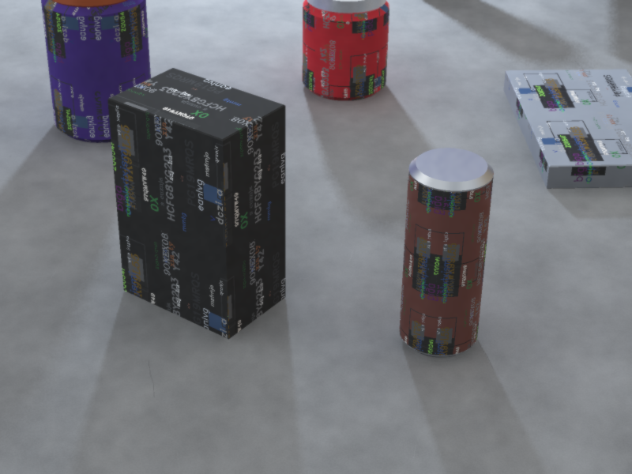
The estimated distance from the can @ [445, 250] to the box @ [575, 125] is 13.8 inches.
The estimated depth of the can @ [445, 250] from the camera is 30.3 inches.
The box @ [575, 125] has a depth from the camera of 42.1 inches.
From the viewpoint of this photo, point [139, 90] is 32.0 inches away.
